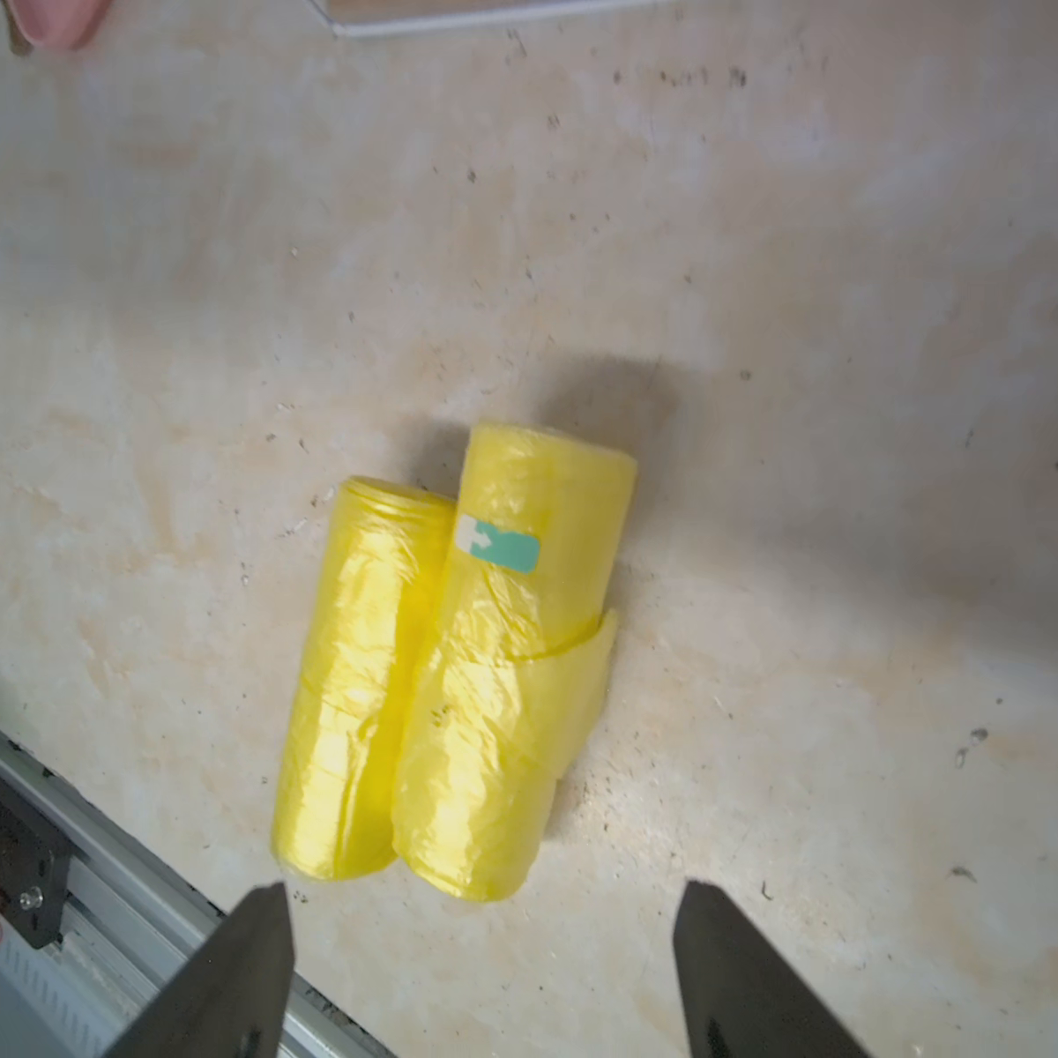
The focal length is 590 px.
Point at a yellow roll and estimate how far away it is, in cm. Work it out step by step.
Location: (391, 523)
Edges: (325, 878), (395, 486)
Size in the image = √((395 - 325)² + (878 - 486)²) = 398 px
True size ≈ 13.1 cm
Distance from the camera = focal length × true size / size in the image = 590 × 13.1 / 398 = 19.4 cm
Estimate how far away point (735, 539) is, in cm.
18.6
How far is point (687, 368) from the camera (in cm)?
19.0
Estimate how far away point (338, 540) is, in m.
0.202
